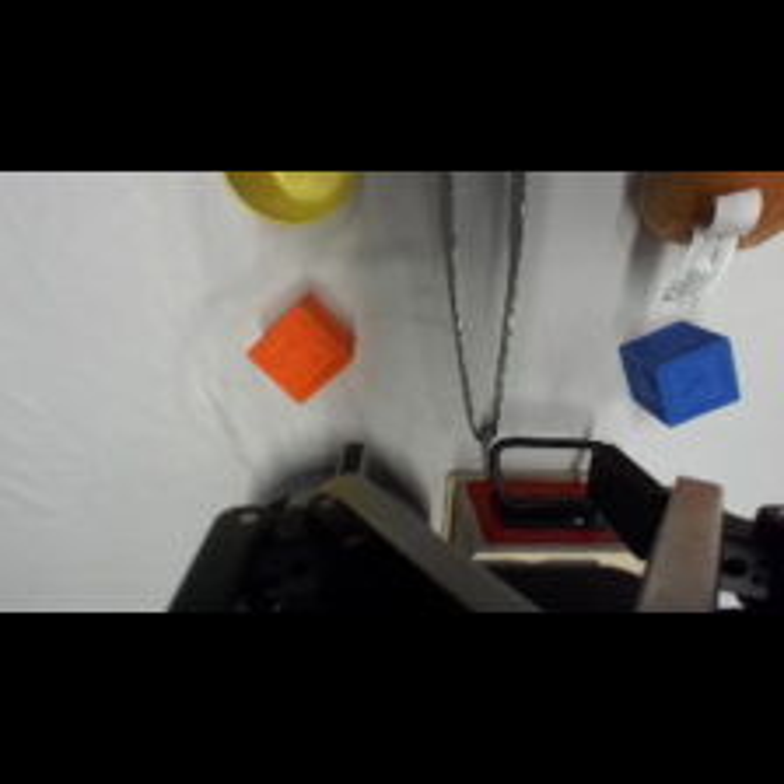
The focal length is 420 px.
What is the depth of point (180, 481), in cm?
40.6
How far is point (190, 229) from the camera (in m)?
0.325
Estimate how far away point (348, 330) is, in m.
0.354
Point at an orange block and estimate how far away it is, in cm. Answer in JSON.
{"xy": [309, 348], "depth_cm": 31.1}
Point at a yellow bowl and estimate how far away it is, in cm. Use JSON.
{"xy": [278, 197], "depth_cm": 30.6}
